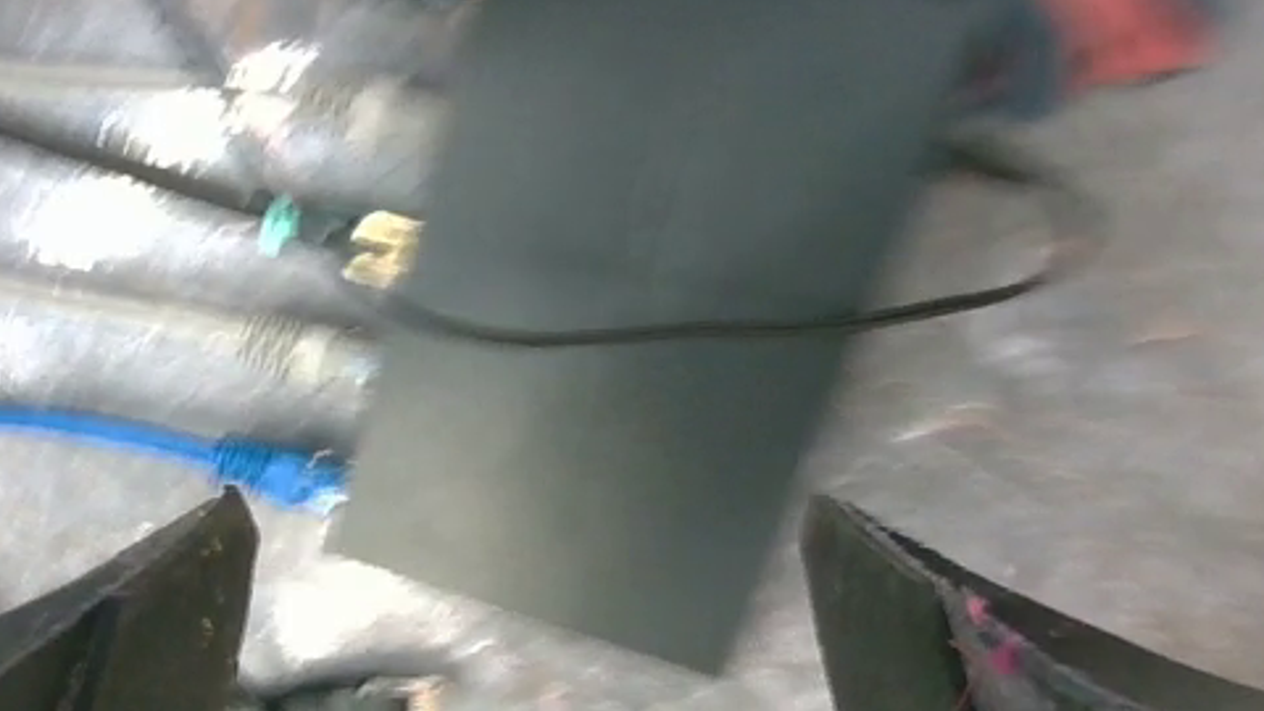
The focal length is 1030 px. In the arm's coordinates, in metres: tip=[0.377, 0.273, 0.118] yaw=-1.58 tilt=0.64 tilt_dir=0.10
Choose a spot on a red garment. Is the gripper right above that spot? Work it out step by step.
Red garment: pixel (1128, 25)
Where the gripper would land: (560, 389)
Offset right in the picture ≈ 0.111 m
Offset up in the picture ≈ 0.076 m
Picture right, in the arm's axes = (cos(yaw), sin(yaw)) = (cos(-1.58), sin(-1.58)) = (-0.009, -1.000)
Picture up, in the arm's axes = (-sin(yaw), cos(yaw)) = (1.000, -0.009)
Move = offset right * picture right + offset up * picture up = 0.111 * (-0.009, -1.000) + 0.076 * (1.000, -0.009) = (0.075, -0.112) m
New position = tip + move = (0.377, 0.273) + (0.075, -0.112) = (0.452, 0.161) m
Length of the move = sqrt(0.075^2 + (-0.112)^2) = 0.135 m
Lined up (within 0.02 m)? 0.135 >= 0.02, so no
